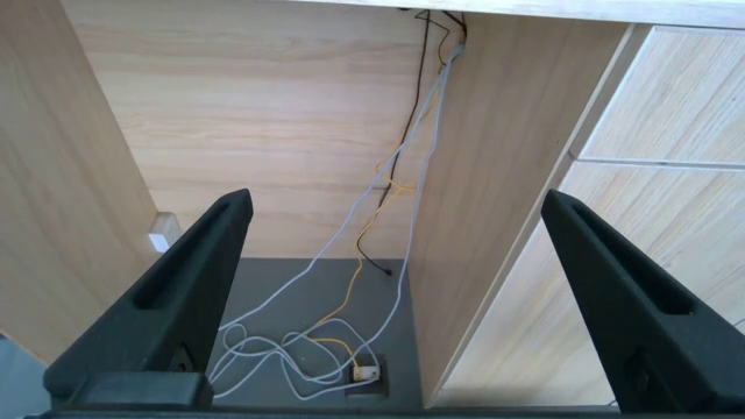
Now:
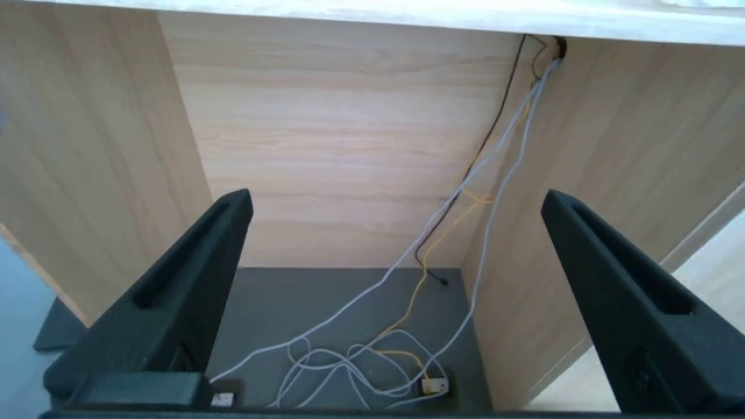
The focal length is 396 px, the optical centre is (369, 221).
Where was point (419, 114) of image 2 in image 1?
[337, 102]
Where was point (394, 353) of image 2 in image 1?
[327, 341]
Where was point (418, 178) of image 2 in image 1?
[348, 167]
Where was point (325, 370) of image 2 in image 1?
[257, 357]
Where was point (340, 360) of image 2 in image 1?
[273, 347]
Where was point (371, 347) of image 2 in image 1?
[307, 335]
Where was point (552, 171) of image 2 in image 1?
[458, 157]
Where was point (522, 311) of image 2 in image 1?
[439, 298]
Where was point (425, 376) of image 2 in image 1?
[354, 363]
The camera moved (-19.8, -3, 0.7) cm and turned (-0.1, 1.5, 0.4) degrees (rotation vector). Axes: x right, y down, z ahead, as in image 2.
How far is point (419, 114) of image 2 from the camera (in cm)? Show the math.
Same point in image 1: (337, 102)
Lens distortion: small
With the camera's turn undone = (337, 102) rotated by (0.1, -1.5, -0.4) degrees = (326, 101)
Disparity in x = 326 − 419 = -93 px
Pixels from centre = 326 − 369 = -43 px
Depth = (focal length × move right − pixels from centre × move ahead) ÷ disparity = (396 × (-19.8) − (-43) × 0.7) ÷ (-93) = (-7840.8 − (-30.1)) ÷ (-93) = -7810.7 ÷ (-93) = 84.0 cm
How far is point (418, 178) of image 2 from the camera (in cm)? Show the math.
Same point in image 1: (348, 167)
Lens distortion: small
With the camera's turn undone = (348, 167) rotated by (0.1, -1.5, -0.4) degrees = (337, 166)
Disparity in x = 337 − 418 = -81 px
Pixels from centre = 337 − 369 = -32 px
Depth = (focal length × move right − pixels from centre × move ahead) ÷ disparity = (396 × (-19.8) − (-32) × 0.7) ÷ (-81) = (-7840.8 − (-22.4)) ÷ (-81) = -7818.4 ÷ (-81) = 96.5 cm
